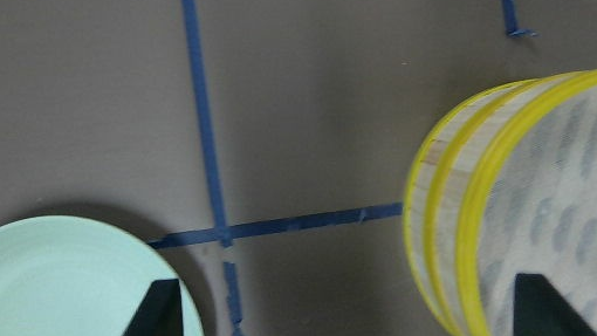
### What three-part shift, in the hand's frame, reaches the green plate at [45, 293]? No need to be exact.
Left 21 cm, then down 12 cm, then forward 24 cm

